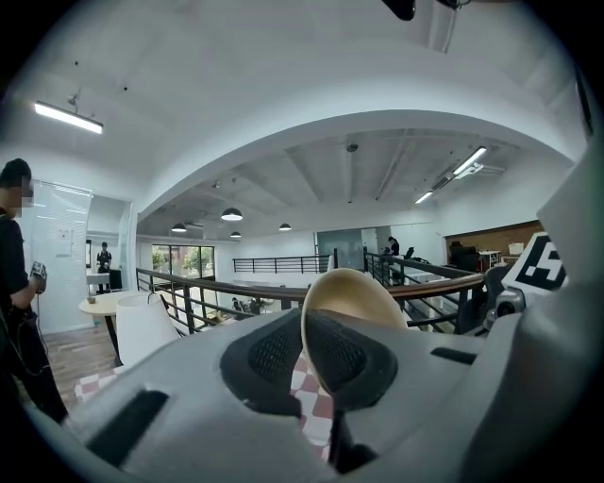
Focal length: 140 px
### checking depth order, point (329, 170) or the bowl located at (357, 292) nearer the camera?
the bowl located at (357, 292)

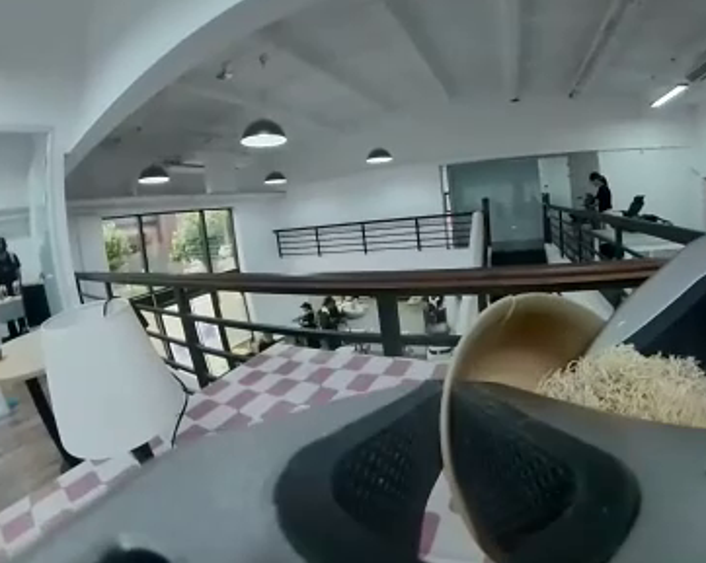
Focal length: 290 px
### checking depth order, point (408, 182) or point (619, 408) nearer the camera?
point (619, 408)

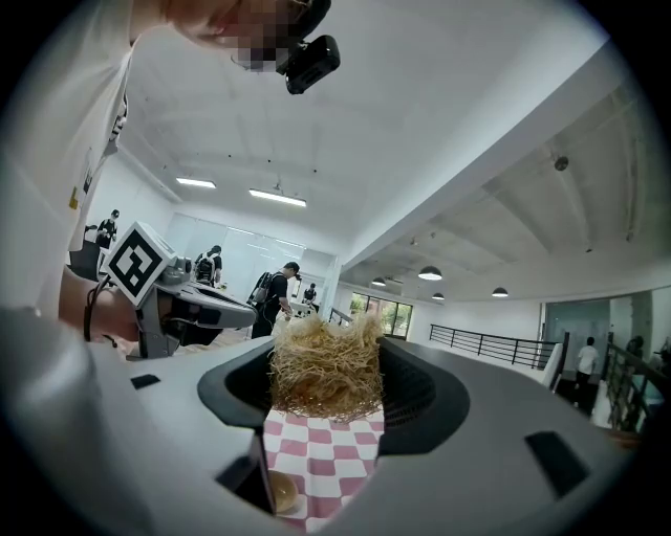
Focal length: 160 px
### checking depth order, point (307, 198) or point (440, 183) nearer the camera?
point (440, 183)

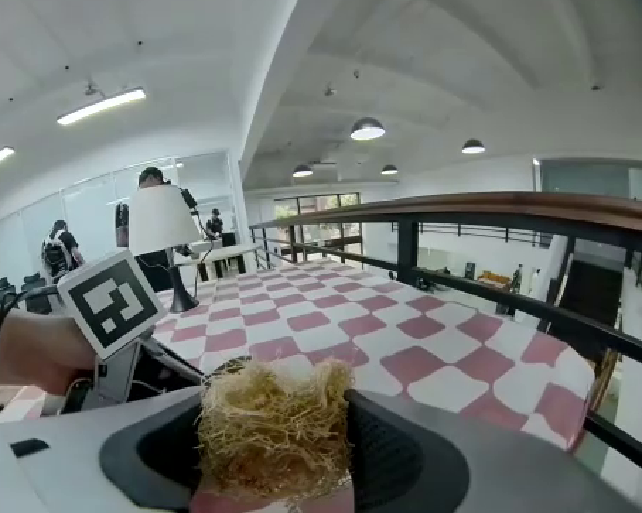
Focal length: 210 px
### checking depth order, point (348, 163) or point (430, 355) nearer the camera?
point (430, 355)

